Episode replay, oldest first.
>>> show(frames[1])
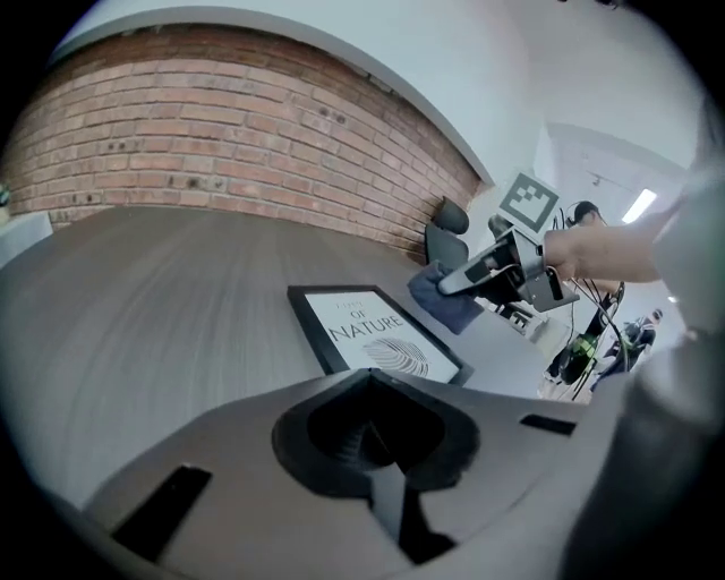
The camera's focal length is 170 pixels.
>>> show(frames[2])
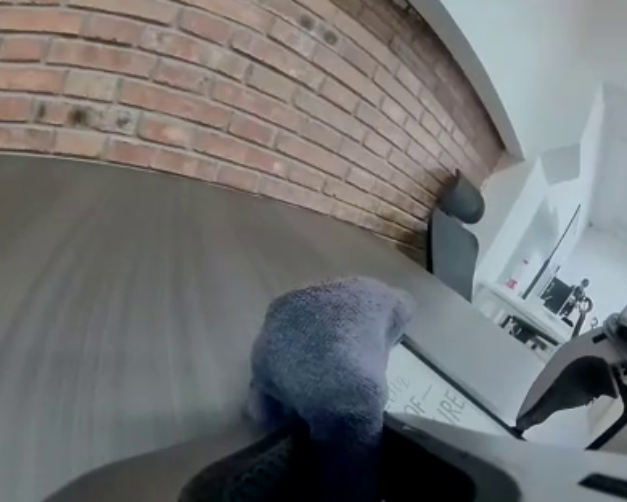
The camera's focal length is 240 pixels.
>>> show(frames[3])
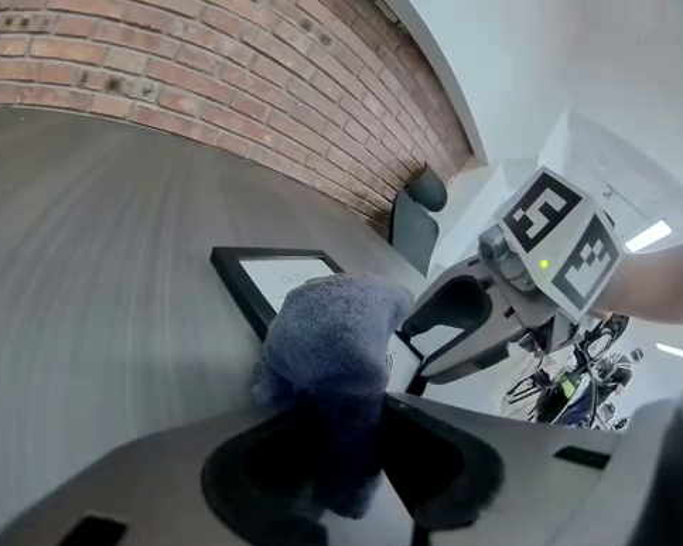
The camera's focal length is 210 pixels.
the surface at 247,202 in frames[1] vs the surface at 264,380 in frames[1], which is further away The surface at 247,202 in frames[1].
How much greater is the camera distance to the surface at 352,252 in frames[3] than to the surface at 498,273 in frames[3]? About 258 mm.
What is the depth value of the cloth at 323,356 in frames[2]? About 79 mm.
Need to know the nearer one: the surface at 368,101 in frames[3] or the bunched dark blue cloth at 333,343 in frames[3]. The bunched dark blue cloth at 333,343 in frames[3].
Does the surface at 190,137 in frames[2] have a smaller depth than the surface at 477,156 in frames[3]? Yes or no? Yes.
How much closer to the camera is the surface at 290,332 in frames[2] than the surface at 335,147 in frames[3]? 653 mm.
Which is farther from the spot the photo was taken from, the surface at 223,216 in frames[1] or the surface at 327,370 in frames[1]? The surface at 223,216 in frames[1].
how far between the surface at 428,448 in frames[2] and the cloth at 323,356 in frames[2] About 46 mm.
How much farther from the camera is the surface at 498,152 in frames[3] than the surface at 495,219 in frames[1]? 830 mm.
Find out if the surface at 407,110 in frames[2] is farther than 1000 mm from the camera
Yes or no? No.
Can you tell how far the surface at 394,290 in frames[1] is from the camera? About 348 mm.
